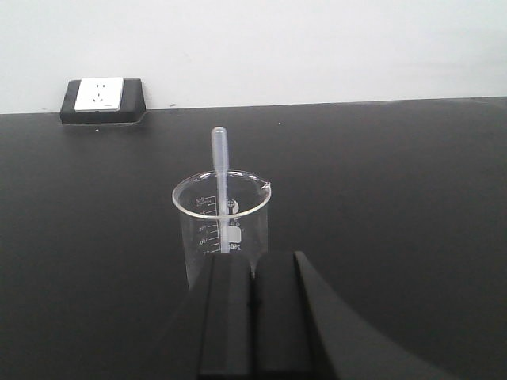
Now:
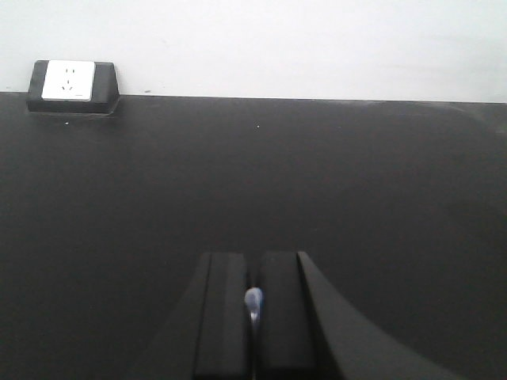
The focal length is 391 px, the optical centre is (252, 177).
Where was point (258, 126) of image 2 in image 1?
[279, 123]
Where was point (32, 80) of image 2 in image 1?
[65, 96]
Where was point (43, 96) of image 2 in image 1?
[76, 108]
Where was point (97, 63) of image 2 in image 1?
[125, 79]
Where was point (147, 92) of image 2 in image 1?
[172, 105]
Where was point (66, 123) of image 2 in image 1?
[97, 130]
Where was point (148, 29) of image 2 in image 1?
[172, 45]
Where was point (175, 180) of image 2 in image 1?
[200, 163]
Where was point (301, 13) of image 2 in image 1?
[313, 19]
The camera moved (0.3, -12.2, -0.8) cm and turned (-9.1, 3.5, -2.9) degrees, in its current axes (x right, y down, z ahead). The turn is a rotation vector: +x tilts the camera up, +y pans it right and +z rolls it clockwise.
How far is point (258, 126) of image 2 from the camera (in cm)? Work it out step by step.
Same point in image 1: (279, 123)
Lens distortion: small
With the camera's turn undone = (279, 123) rotated by (9.1, -3.5, 2.9) degrees = (260, 59)
Parallax in y = 59 - 126 = -67 px
Pixels from centre = 59 - 177 = -118 px
Depth = (focal length × move down - pixels from centre × move ahead) / parallax = (391 × (-12.2) - (-118) × (-0.8)) / (-67) = (-4770.2 - 94.4) / (-67) = -4864.6 / (-67) = 72.6 cm
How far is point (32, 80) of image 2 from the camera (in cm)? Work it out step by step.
Same point in image 1: (65, 96)
Lens distortion: small
With the camera's turn undone = (65, 96) rotated by (9.1, -3.5, 2.9) degrees = (31, 14)
Parallax in y = 14 - 80 = -66 px
Pixels from centre = 14 - 177 = -163 px
Depth = (focal length × move down - pixels from centre × move ahead) / parallax = (391 × (-12.2) - (-163) × (-0.8)) / (-66) = (-4770.2 - 130.4) / (-66) = -4900.6 / (-66) = 74.3 cm
